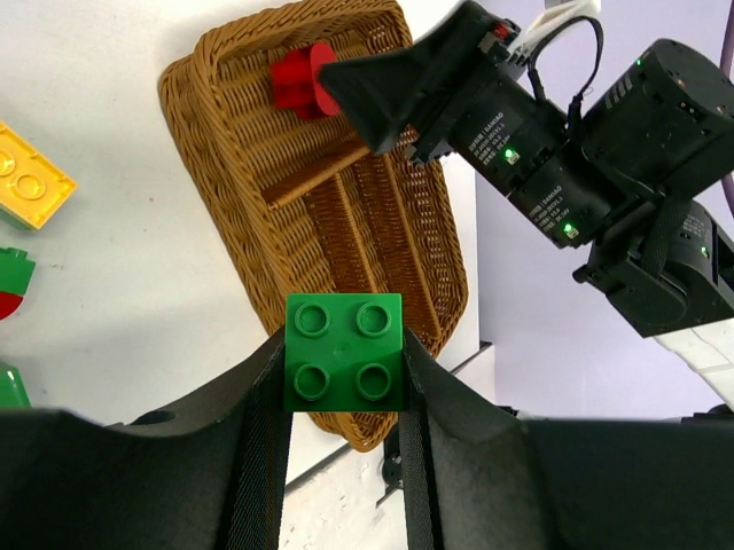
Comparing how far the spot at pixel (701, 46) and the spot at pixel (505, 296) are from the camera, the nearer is the spot at pixel (701, 46).
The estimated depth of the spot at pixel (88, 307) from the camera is 29.1 centimeters.
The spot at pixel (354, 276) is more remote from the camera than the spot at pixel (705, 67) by 23.6 centimeters.
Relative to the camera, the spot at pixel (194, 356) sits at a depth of 35.5 centimeters.
